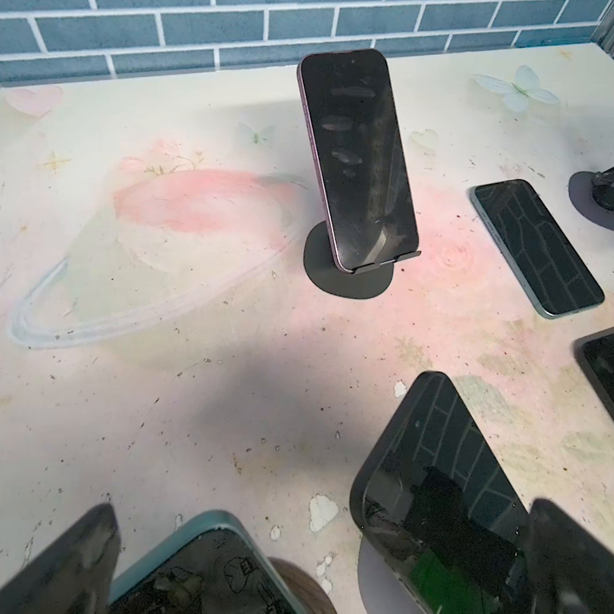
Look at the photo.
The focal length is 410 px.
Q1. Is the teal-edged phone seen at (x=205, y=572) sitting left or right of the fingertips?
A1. Left, no doubt.

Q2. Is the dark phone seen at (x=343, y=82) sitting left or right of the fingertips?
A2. Right, no doubt.

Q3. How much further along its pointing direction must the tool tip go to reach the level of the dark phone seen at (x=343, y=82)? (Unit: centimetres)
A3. Still 26.4 centimetres.

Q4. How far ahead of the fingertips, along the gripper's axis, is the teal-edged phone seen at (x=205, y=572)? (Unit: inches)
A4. Approx. 0.7 inches.

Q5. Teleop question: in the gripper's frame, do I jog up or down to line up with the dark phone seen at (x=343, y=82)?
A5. For pointing at the dark phone seen at (x=343, y=82), the required vertical shift in gripper coordinates is up.

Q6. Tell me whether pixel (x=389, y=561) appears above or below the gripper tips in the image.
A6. In the image, pixel (x=389, y=561) is below the gripper tips.

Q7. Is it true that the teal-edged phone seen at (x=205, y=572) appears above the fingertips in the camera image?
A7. No.

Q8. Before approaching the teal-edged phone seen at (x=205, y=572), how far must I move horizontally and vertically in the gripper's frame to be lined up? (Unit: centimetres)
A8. Shift 3.5 centimetres to the left and 4.8 centimetres down.

